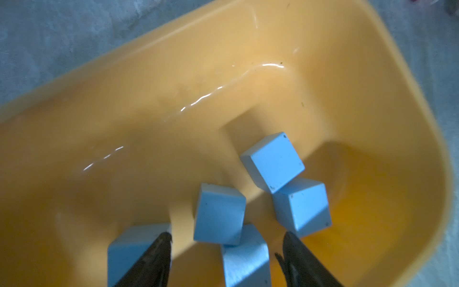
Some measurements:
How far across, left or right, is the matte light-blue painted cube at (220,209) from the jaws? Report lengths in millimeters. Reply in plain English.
The lateral shift required before the jaws line up with the matte light-blue painted cube at (220,209) is 4 millimeters to the left.
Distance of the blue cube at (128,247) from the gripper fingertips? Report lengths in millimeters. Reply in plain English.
Right now, the blue cube at (128,247) is 60 millimeters from the gripper tips.
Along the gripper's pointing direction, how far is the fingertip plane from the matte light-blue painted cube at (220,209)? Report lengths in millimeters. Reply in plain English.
Counting only the direction the gripper points, the matte light-blue painted cube at (220,209) is ahead of the jaw tips by 15 millimeters.
